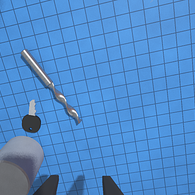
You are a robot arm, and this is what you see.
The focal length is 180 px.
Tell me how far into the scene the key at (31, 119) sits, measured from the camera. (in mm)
200
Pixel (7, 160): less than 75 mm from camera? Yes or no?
No.
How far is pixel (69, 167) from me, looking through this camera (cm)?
22.1
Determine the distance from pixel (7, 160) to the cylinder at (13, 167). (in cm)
0.8
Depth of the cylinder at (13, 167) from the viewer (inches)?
6.4
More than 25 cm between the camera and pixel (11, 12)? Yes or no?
No.
